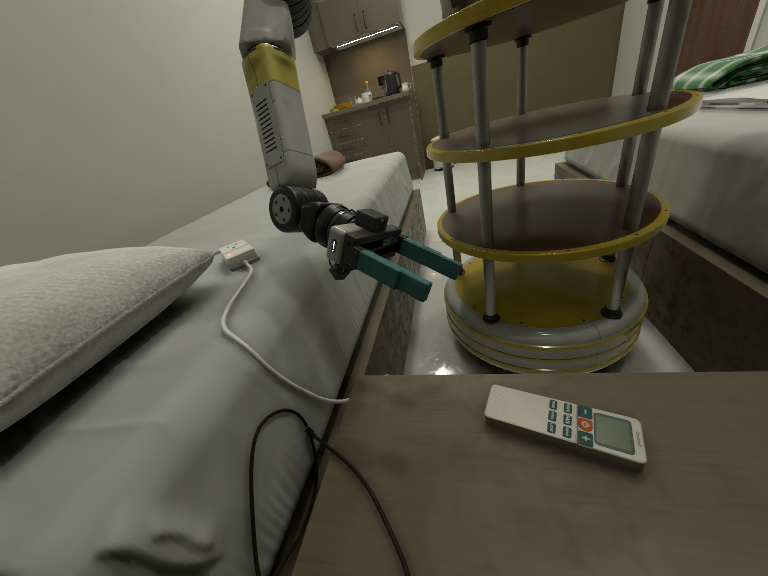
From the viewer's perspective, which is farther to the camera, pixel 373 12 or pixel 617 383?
pixel 373 12

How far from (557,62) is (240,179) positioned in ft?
11.451

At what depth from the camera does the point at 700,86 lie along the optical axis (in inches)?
44.79

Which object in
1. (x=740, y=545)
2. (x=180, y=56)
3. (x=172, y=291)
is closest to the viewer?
(x=740, y=545)

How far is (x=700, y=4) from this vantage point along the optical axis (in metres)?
1.987

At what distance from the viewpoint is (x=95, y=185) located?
115.6cm

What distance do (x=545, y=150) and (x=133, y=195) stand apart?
161.0 cm

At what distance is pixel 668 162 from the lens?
86.1 cm

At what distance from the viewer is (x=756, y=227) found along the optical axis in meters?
0.619

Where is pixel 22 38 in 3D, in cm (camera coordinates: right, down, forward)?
(-124.2, -85.8, 99.4)

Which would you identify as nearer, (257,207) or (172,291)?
(172,291)

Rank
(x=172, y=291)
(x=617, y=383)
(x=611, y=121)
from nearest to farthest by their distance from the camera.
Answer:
(x=617, y=383) < (x=172, y=291) < (x=611, y=121)

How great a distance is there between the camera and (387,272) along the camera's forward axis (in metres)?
0.339

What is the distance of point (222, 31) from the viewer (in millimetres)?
1903

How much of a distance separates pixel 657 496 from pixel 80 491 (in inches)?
20.85

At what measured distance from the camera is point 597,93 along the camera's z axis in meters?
3.180

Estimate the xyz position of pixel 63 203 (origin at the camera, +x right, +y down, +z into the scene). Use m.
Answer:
(-1.172, -0.309, 1.057)

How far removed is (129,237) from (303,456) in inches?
53.40

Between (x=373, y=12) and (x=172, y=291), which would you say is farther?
(x=373, y=12)

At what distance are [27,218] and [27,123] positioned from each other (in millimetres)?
331

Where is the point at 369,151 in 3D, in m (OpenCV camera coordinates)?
(-0.171, -1.606, 3.402)

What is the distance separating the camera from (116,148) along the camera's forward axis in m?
1.240

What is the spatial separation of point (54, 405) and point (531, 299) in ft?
3.359
